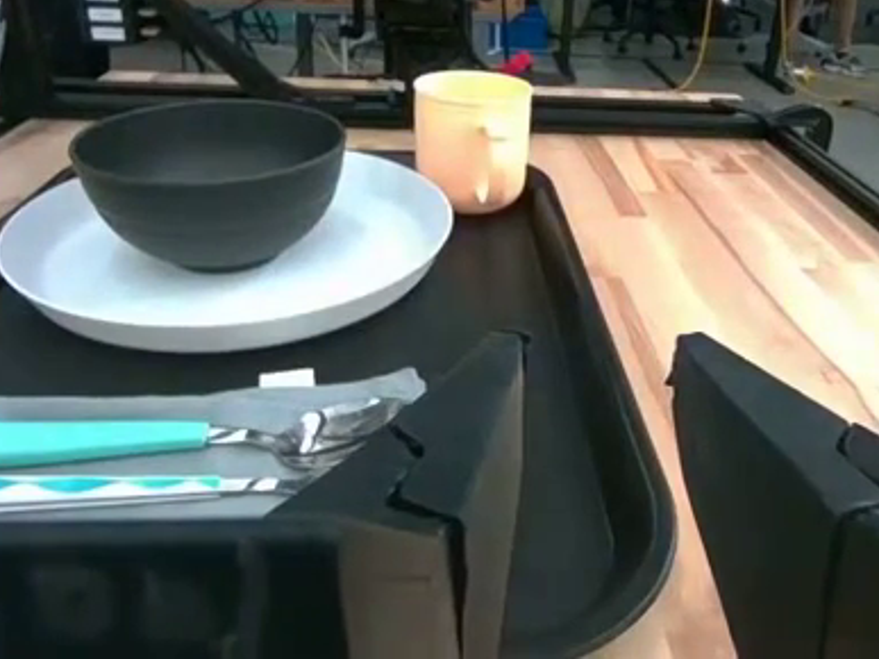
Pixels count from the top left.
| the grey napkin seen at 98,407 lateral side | left |
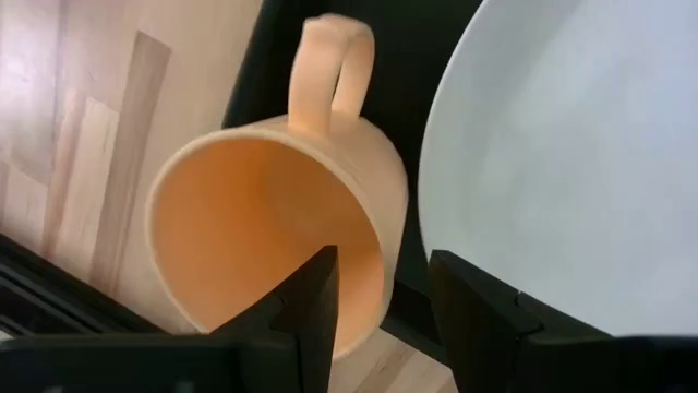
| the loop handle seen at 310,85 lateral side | left |
